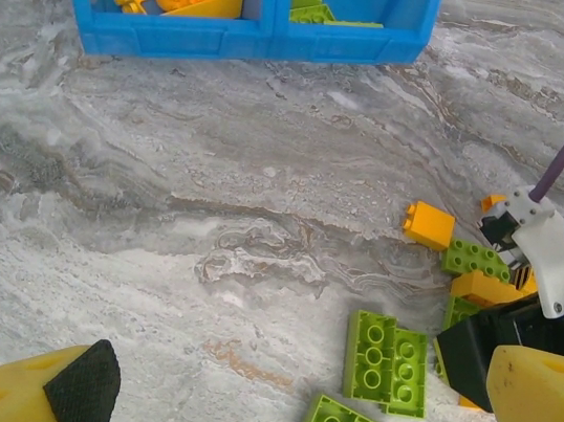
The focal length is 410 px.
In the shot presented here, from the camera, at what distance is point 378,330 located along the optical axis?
1.025 feet

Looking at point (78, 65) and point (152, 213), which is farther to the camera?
point (78, 65)

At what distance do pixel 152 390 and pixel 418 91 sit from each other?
378 mm

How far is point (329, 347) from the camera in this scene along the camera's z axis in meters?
0.320

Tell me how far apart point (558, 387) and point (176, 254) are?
0.285 meters

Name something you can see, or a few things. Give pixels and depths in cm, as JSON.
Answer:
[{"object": "blue bin", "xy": [351, 41], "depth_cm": 37.1}]

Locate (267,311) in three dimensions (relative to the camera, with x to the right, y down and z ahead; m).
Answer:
(-0.011, 0.078, 0.320)

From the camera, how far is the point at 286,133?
38.2cm

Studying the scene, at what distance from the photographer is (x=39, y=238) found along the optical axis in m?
0.305

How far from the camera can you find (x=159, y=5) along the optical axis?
0.387m

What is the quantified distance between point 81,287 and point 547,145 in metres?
0.486

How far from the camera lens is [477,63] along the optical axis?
0.472m

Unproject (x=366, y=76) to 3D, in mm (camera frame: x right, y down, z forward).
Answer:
(88, -140, 427)

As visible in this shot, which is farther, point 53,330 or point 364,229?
point 364,229

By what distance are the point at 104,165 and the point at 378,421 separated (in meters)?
0.294

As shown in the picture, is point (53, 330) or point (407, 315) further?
point (407, 315)

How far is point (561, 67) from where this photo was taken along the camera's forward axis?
0.503 metres

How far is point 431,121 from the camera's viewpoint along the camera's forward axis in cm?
42.5
